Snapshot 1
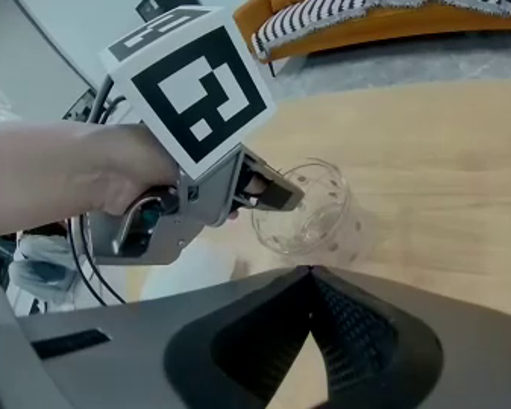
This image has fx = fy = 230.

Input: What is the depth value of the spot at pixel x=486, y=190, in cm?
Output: 16.0
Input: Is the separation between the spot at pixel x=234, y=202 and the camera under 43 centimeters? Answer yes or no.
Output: Yes.
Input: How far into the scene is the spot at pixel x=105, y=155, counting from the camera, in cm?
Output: 12.2
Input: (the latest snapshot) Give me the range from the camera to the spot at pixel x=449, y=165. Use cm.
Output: 19.4
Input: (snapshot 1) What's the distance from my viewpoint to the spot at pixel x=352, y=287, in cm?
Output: 9.1
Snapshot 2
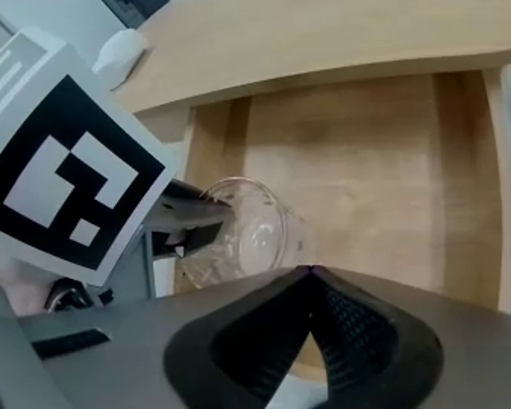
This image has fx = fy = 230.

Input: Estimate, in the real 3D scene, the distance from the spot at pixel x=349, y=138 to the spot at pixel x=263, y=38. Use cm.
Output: 14.8
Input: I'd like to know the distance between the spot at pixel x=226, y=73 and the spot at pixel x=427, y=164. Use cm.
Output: 22.7
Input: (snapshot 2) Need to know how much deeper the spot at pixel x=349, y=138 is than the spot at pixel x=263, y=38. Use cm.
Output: 3.6
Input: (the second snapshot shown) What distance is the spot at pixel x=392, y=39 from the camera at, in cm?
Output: 12.0
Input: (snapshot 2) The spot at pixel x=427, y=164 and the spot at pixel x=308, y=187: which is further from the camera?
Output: spot at pixel x=308, y=187
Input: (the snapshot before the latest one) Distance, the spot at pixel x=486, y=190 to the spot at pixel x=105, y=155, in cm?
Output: 31.7
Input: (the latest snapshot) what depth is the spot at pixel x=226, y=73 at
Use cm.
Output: 21.0
